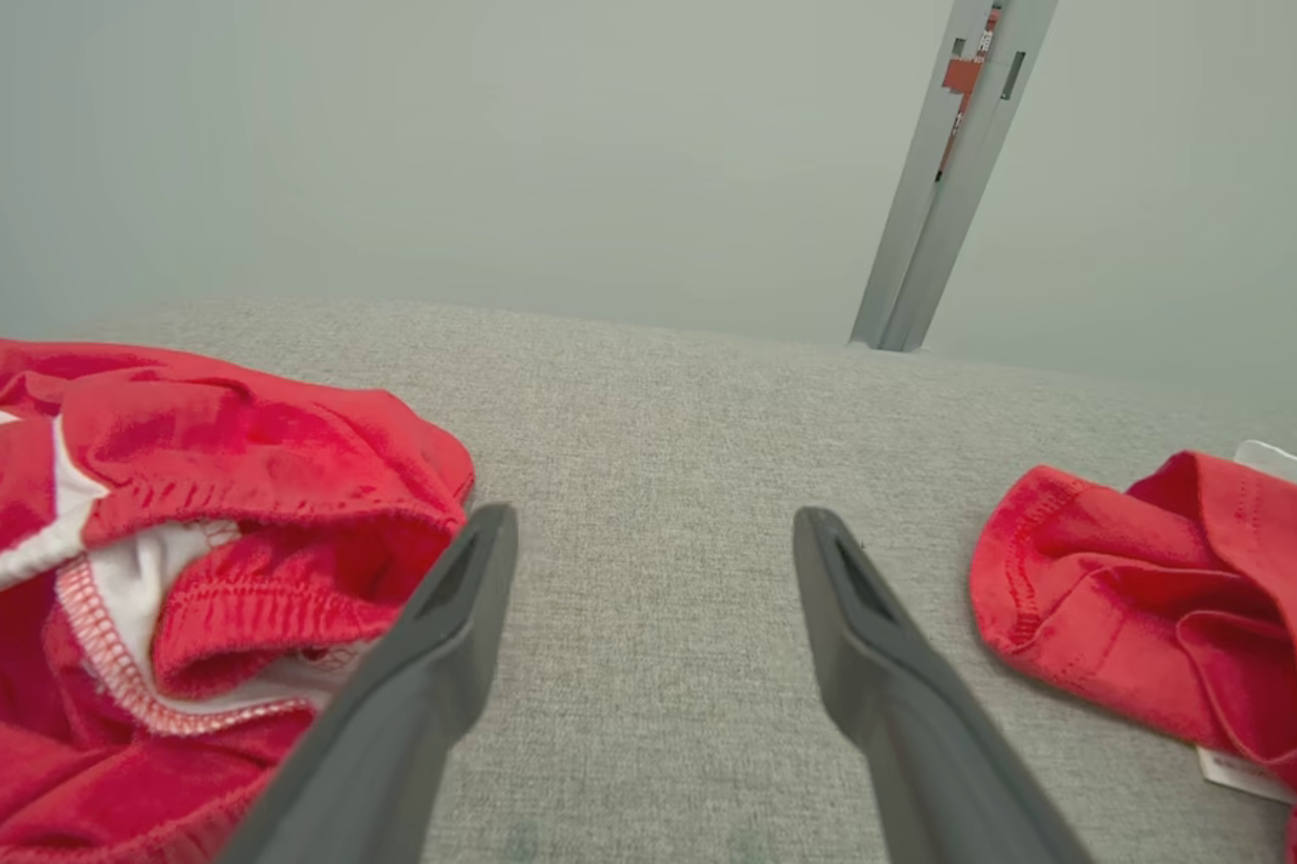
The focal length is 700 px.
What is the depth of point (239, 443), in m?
0.184
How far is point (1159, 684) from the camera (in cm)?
18.0
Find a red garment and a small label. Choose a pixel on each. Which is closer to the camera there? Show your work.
Red garment: pixel (102, 551), depth ~ 13.4 cm
Small label: pixel (1226, 769), depth ~ 17.4 cm
Compare the depths: 13.4 < 17.4
Closer to the camera: red garment
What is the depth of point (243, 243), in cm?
62.7
